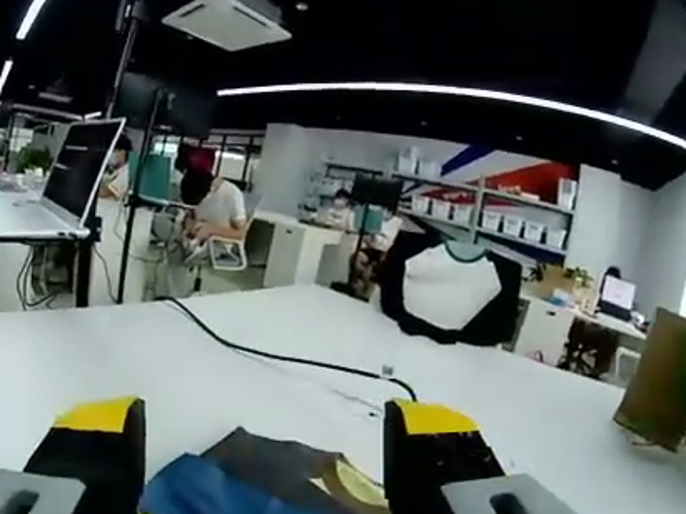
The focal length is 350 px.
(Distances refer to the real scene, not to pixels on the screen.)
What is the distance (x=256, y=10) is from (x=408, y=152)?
3.446 m

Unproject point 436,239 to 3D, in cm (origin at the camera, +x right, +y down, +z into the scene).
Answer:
(32.0, -5.6, 116.6)

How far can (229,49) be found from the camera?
3.134 meters

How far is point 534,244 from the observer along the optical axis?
4352mm

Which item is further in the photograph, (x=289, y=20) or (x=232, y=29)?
(x=289, y=20)

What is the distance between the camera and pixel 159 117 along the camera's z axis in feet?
5.435

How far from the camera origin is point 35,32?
2.437 metres

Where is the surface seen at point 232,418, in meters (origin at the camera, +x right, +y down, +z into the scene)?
(-0.123, 0.195, 0.373)

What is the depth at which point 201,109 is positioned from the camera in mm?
1889

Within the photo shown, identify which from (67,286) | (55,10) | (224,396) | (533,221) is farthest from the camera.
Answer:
(533,221)

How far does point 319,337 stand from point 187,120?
1.701 meters

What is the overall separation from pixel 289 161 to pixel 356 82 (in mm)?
2813

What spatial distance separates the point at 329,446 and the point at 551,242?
487.4 centimetres

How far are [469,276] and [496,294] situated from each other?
0.357 feet

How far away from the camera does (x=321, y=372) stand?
0.566m

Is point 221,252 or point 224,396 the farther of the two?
point 221,252

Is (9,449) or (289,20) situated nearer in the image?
(9,449)

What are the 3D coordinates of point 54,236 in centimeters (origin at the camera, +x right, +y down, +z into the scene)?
(-53.2, -3.5, 49.2)

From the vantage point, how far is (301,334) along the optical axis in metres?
0.716

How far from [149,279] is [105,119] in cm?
176.6

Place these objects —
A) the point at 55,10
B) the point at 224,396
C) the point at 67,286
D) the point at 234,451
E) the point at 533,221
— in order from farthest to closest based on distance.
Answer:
the point at 533,221 → the point at 55,10 → the point at 67,286 → the point at 224,396 → the point at 234,451

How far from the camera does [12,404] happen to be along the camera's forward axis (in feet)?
0.712

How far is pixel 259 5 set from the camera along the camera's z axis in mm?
2415
